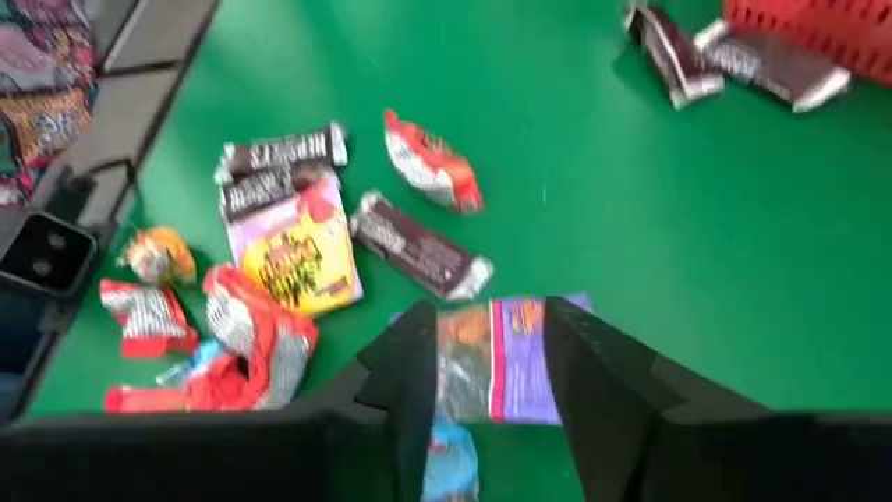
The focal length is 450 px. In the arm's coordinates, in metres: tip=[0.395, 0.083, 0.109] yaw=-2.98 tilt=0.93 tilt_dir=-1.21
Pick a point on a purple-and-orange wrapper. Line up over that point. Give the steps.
Purple-and-orange wrapper: pixel (498, 347)
Spot straight below the gripper: (522, 401)
Offset right in the picture ~ -0.009 m
Offset up in the picture ~ 0.022 m
Picture right, in the arm's axes = (cos(yaw), sin(yaw)) = (cos(-2.98), sin(-2.98)) = (-0.987, -0.161)
Picture up, in the arm's axes = (-sin(yaw), cos(yaw)) = (0.161, -0.987)
Move = offset right * picture right + offset up * picture up = -0.009 * (-0.987, -0.161) + 0.022 * (0.161, -0.987) = (0.012, -0.020) m
New position = tip + move = (0.395, 0.083) + (0.012, -0.020) = (0.407, 0.063) m
Length of the move = sqrt(0.012**2 + (-0.020)**2) = 0.023 m
Lined up already (within 0.02 m)? 0.023 >= 0.02, so no
